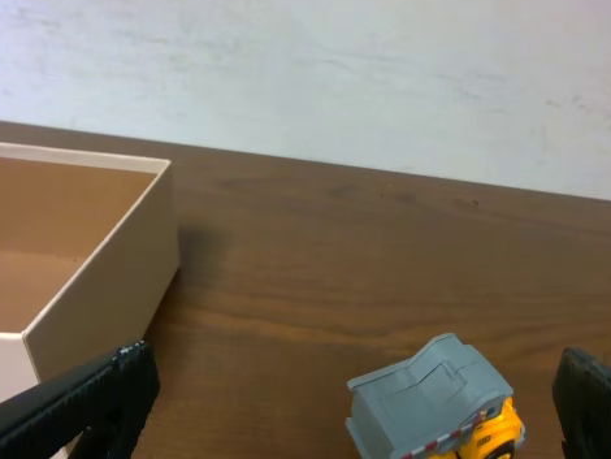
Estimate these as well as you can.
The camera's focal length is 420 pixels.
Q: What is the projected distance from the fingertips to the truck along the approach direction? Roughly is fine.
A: around 3 inches
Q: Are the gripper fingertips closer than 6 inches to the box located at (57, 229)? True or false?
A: false
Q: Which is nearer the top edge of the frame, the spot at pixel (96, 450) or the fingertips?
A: the fingertips
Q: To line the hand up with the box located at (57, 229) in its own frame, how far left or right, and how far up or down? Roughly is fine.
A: 10 inches left; 3 inches down
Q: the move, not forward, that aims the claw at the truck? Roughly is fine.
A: 2 inches right; 4 inches down
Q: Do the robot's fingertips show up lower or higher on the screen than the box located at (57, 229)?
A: lower
